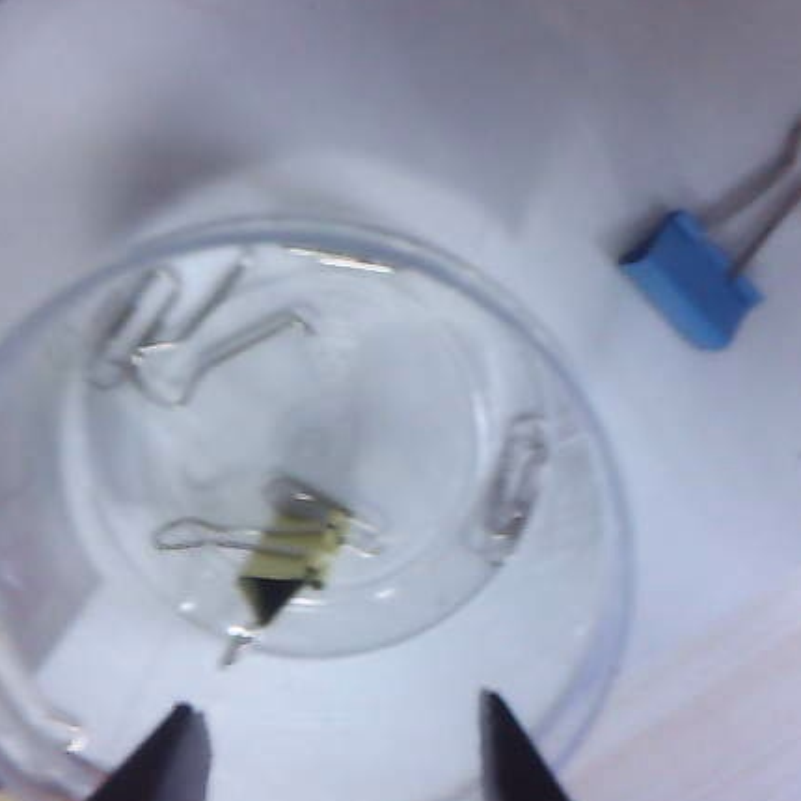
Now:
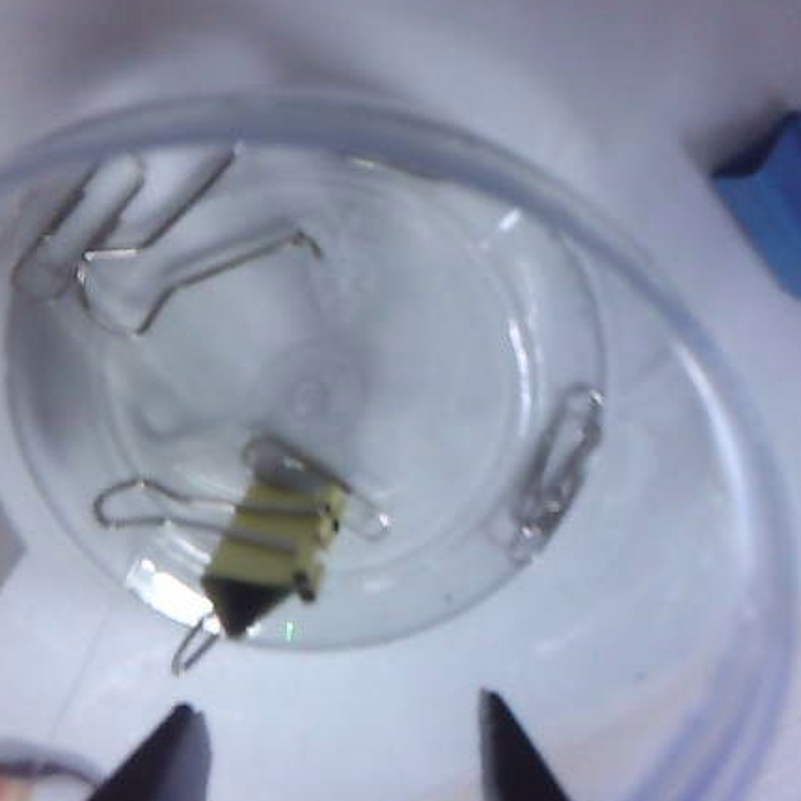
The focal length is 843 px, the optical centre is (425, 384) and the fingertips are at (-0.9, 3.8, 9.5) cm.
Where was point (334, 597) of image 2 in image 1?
[346, 605]
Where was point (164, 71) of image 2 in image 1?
[190, 212]
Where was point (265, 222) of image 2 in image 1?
[270, 312]
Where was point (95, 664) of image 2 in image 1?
[157, 667]
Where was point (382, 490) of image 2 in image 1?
[377, 513]
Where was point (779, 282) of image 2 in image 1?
[678, 335]
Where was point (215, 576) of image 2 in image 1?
[245, 576]
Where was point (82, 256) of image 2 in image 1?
[136, 351]
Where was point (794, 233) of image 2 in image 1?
[682, 300]
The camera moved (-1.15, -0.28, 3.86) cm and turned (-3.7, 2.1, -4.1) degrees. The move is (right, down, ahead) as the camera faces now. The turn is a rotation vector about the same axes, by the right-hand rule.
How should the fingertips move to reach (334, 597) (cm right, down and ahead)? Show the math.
Match in image 1: (346, 605)
Lens distortion: small
Without the rotation = (346, 605) rotated by (3.7, -2.1, 4.1) degrees = (303, 541)
Disparity in y = 541 − 597 = -56 px
Pixels from centre = 541 − 384 = 157 px
Depth = (focal length × move down − pixels from centre × move ahead) ÷ disparity = (843 × (-0.28) − 157 × 3.86) ÷ (-56) = (-236.04 − 606.02) ÷ (-56) = -842.06 ÷ (-56) = 15.0 cm
Right of the camera = (x − centre x) × depth ÷ focal length = (334 − 425) × 15.0 ÷ 843 = -1.6 cm
Down from the camera = (y − centre y) × depth ÷ focal length = (597 − 384) × 15.0 ÷ 843 = 3.8 cm
From the fingertips = (right, down, depth) − fingertips = (-1.6, 3.8, 15.0) − (-0.9, 3.8, 9.5) = (-0.7, 0.0, 5.5) cm
Would the fingertips close on that exact spot? no
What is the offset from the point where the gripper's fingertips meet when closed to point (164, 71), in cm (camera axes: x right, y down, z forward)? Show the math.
Match in image 1: (190, 212)
Lens distortion: small
Without the rotation = (190, 212) rotated by (3.7, -2.1, 4.1) degrees = (168, 134)
Disparity in y = 134 − 71 = 63 px
Pixels from centre = 134 − 384 = -250 px
Depth = (focal length × move down − pixels from centre × move ahead) ÷ disparity = (843 × (-0.28) − (-250) × 3.86) ÷ 63 = (-236.04 − (-965)) ÷ 63 = 728.96 ÷ 63 = 11.6 cm
Right of the camera = (x − centre x) × depth ÷ focal length = (164 − 425) × 11.6 ÷ 843 = -3.6 cm
Down from the camera = (y − centre y) × depth ÷ focal length = (71 − 384) × 11.6 ÷ 843 = -4.3 cm
From the fingertips = (right, down, depth) − fingertips = (-3.6, -4.3, 11.6) − (-0.9, 3.8, 9.5) = (-2.7, -8.1, 2.1) cm
Would the fingertips close on that exact spot? no
